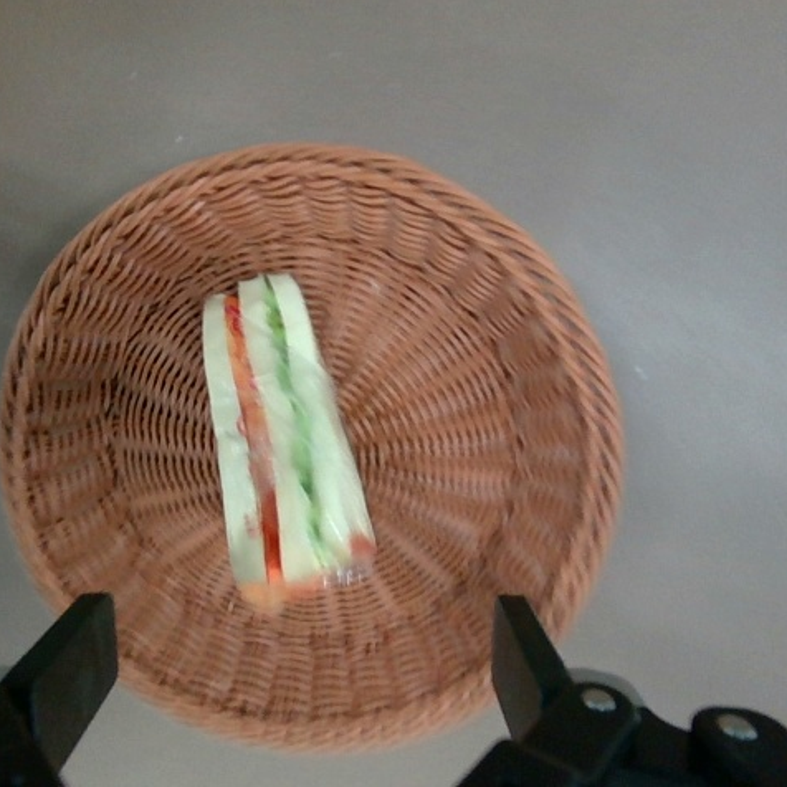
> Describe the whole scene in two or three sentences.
A round, reddish-brown wicker basket sits on a plain grey surface, seen from above. Inside it, left of centre, is a wrapped sandwich with pale bread and orange-red and green fillings. The black fingers of a gripper show at the bottom left and bottom right of the view.
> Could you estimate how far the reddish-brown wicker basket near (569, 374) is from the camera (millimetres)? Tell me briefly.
Estimated at 277mm.
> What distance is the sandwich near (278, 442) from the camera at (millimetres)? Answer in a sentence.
It's about 256mm away.
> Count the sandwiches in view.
One sandwich
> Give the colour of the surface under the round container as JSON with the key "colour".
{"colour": "grey"}
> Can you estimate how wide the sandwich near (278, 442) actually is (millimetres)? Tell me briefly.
Approximately 52mm.
